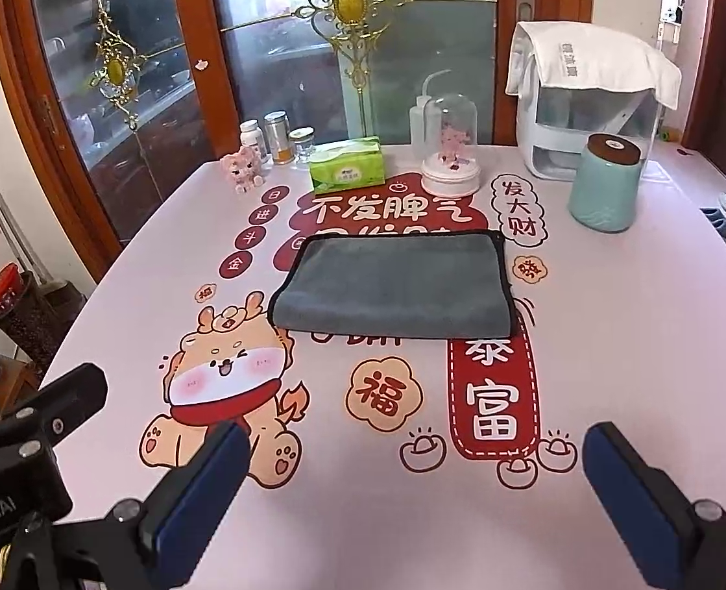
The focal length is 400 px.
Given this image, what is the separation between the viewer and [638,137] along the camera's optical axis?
1.829 ft

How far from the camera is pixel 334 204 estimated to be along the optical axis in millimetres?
690

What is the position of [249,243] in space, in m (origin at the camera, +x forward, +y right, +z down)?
(0.646, -0.192, -0.086)

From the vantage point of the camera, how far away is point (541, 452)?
13.13 inches

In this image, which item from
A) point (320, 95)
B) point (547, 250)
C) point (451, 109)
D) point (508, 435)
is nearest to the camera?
point (508, 435)

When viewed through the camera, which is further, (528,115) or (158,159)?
(158,159)

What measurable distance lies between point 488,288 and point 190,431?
39.6 centimetres

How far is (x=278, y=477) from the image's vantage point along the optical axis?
0.359 meters

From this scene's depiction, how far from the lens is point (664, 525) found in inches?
2.15

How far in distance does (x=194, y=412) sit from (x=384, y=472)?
235mm

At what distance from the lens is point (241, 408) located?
1.385 ft

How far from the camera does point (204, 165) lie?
0.927 meters

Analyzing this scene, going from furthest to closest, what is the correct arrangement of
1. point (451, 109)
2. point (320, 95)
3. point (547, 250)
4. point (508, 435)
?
point (320, 95), point (451, 109), point (547, 250), point (508, 435)

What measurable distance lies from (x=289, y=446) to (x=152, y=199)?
3.595ft

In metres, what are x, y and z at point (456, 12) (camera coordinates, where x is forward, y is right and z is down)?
(0.641, 0.167, -0.579)

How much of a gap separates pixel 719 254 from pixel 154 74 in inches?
52.72

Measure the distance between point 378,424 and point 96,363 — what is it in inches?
17.54

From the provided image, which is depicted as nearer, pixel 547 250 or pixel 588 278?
pixel 588 278

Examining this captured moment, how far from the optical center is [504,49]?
667mm

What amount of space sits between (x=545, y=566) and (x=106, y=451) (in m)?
0.506

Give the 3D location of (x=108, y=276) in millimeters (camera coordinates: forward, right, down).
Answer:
(661, -501, -40)

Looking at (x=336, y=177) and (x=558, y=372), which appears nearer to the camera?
(x=558, y=372)

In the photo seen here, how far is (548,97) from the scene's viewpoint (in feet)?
1.851
